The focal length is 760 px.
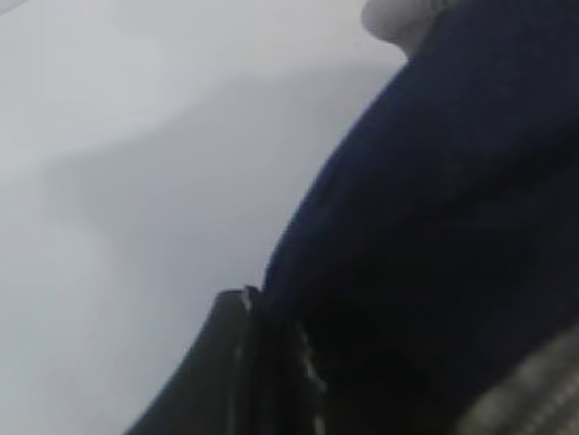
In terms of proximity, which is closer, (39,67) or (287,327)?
(287,327)

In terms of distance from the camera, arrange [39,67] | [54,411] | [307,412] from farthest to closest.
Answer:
[39,67] → [54,411] → [307,412]

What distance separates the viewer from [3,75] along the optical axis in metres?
0.320

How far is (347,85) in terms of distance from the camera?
0.326m

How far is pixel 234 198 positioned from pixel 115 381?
8.0 cm

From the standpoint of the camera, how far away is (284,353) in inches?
3.86

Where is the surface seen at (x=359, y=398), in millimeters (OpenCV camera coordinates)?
(8, 20, 87)

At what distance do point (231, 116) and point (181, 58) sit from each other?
1.67 inches

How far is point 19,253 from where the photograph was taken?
26.8 centimetres

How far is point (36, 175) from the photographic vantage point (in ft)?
0.947

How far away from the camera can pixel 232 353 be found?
0.096 meters

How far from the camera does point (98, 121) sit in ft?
1.004

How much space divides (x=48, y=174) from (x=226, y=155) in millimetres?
69

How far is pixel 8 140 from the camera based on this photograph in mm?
299

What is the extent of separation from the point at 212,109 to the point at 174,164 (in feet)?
0.110

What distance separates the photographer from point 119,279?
264mm

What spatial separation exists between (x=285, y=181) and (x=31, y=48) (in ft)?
0.442

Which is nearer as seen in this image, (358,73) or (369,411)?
(369,411)

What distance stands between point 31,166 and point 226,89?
86 mm

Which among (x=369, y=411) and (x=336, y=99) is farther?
(x=336, y=99)

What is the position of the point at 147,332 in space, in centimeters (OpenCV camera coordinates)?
(-4.7, 3.7, 25.3)

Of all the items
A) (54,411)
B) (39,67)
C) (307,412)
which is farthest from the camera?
(39,67)

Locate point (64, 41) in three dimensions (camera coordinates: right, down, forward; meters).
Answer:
(-0.102, -0.079, 0.335)
